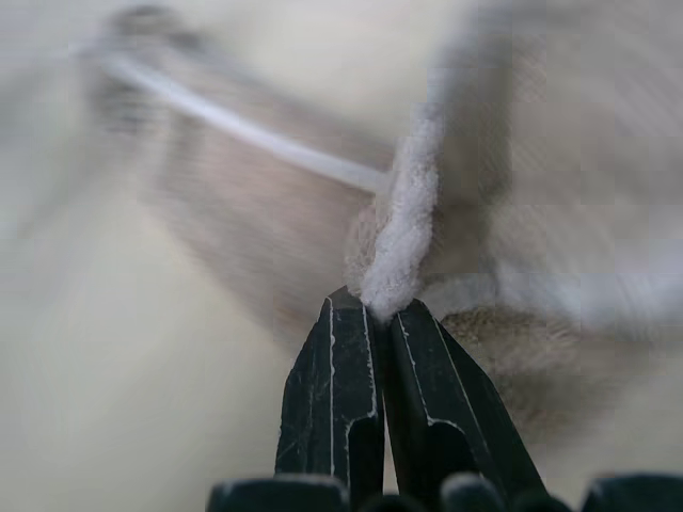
Estimate the distance between the camera and the surface at x=303, y=352.
That's 7.4cm.
How far does the camera sit from the surface at x=302, y=95?
That's 21.1cm.
Please give distance of the surface at x=380, y=322 from the surface at x=460, y=384.
Somewhere around 1.9cm.
What is the distance between the camera and the surface at x=554, y=357?
It's 9.5cm away.
camera to the surface at x=400, y=321 distance pls
Around 7.6cm.
Give the depth of the surface at x=396, y=236 relative to the camera.
8.5cm, roughly.
The surface at x=460, y=384 closer than 2.9cm to the lens?
no
